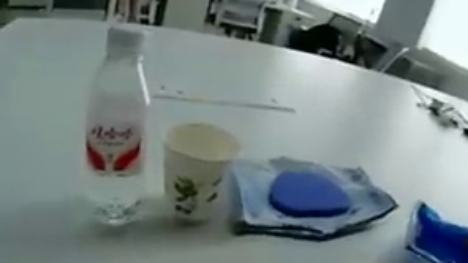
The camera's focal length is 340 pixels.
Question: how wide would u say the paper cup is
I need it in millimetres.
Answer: 55 millimetres

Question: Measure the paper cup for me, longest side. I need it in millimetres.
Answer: 88 millimetres

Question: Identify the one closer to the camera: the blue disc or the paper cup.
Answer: the paper cup

